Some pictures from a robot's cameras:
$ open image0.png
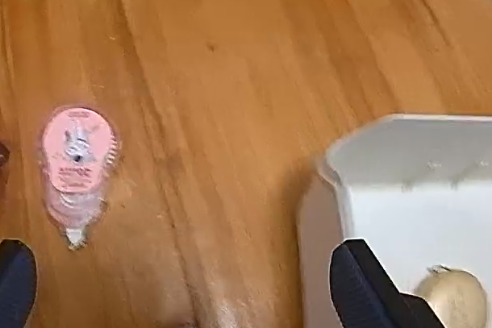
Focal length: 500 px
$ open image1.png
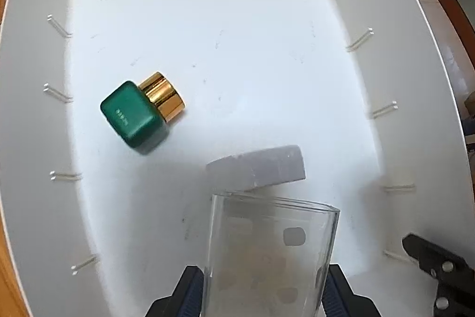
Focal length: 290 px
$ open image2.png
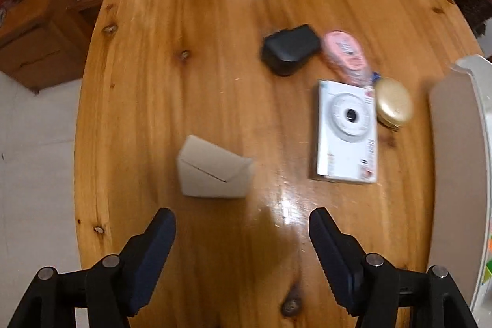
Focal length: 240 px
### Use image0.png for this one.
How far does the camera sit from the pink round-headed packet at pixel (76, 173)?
26.1 centimetres

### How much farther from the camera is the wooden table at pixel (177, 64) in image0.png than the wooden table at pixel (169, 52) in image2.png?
8.0 centimetres

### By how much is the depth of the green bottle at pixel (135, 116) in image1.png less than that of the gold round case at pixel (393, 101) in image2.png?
5.7 centimetres

